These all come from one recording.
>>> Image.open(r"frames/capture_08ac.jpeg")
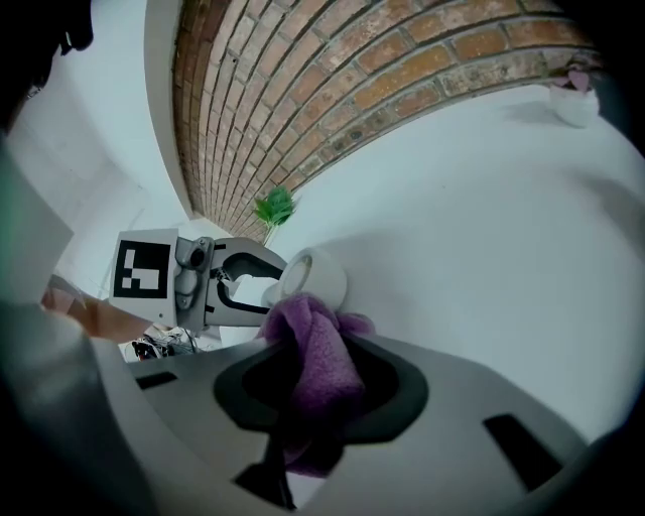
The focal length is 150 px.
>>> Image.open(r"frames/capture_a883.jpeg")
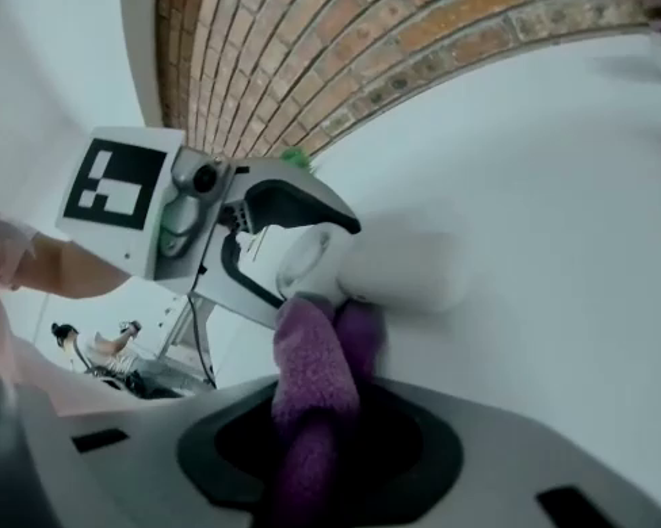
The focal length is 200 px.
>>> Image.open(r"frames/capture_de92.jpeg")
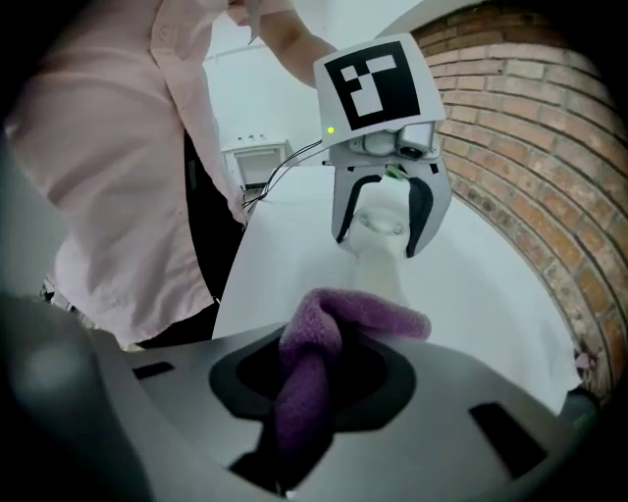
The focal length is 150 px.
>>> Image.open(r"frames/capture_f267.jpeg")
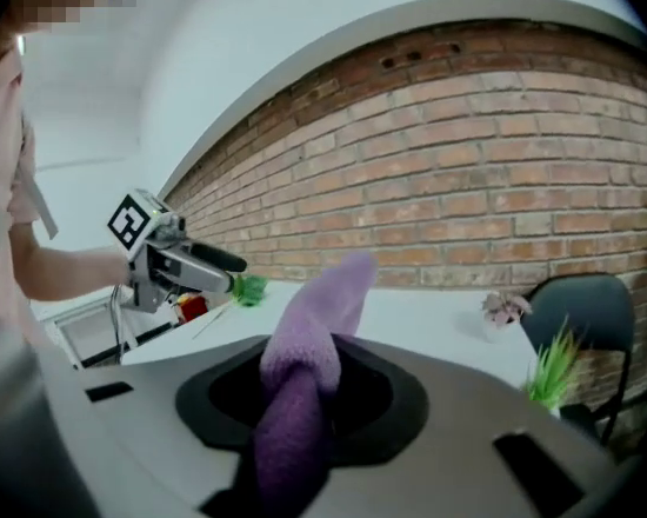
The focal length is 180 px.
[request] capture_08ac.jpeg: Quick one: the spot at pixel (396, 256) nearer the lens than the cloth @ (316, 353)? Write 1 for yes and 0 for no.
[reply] 0
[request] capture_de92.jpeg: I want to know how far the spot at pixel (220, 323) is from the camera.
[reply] 11cm.
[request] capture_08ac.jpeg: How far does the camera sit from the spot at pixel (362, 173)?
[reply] 27cm.
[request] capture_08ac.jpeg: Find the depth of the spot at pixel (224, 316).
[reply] 14cm.
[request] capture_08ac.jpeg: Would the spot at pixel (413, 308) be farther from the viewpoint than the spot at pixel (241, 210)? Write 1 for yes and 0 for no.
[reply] 0
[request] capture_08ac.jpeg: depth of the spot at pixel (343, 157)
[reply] 41cm.
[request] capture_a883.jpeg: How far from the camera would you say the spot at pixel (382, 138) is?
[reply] 31cm.
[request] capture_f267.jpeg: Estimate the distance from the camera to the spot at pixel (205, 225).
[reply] 95cm.
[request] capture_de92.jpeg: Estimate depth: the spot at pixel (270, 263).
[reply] 17cm.
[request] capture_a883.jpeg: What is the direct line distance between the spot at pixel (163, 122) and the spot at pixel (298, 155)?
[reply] 106cm.
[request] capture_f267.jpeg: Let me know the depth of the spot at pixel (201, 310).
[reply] 127cm.
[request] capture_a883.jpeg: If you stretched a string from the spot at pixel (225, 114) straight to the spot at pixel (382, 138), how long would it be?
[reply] 67cm.
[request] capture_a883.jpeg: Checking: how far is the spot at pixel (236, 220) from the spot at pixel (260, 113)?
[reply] 63cm.
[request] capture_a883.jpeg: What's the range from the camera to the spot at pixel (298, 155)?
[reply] 46cm.
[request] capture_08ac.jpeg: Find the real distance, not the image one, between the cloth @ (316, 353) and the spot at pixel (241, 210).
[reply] 121cm.
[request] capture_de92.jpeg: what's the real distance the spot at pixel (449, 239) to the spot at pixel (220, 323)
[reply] 35cm.
